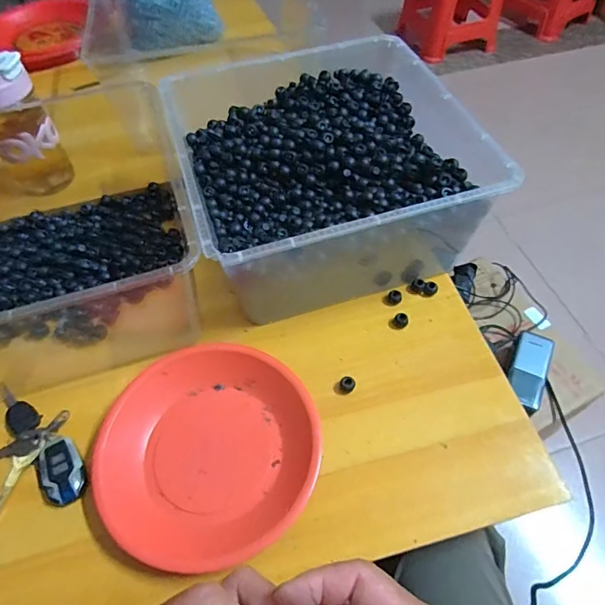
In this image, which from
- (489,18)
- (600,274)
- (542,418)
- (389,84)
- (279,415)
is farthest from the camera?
(489,18)

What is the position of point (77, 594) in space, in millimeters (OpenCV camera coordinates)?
(-178, 230, 368)

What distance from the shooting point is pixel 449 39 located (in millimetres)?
1693

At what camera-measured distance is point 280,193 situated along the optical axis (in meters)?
0.548

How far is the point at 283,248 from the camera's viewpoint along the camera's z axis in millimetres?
386

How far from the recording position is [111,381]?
0.471 m

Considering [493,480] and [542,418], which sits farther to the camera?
[542,418]

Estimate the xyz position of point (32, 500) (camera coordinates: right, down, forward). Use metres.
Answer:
(-0.238, 0.174, 0.410)

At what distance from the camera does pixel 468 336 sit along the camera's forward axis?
0.490 m

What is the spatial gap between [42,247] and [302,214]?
313 millimetres

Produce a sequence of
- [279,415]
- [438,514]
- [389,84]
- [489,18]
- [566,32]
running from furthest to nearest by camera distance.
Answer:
[566,32] > [489,18] > [389,84] > [279,415] > [438,514]

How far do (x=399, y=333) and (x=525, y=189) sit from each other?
110.2 centimetres

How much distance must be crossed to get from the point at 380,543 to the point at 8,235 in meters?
0.543

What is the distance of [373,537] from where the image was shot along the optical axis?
388 mm

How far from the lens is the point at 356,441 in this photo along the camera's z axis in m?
0.430

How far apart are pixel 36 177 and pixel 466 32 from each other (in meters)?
1.611

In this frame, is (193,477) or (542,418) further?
(542,418)

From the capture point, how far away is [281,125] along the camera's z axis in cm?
55.7

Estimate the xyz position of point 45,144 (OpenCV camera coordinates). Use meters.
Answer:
(-0.317, -0.195, 0.574)

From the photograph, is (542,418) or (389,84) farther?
(542,418)

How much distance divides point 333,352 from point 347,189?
0.602 ft

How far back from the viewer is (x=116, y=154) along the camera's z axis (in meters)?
0.652

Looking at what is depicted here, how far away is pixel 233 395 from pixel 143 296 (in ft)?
0.543
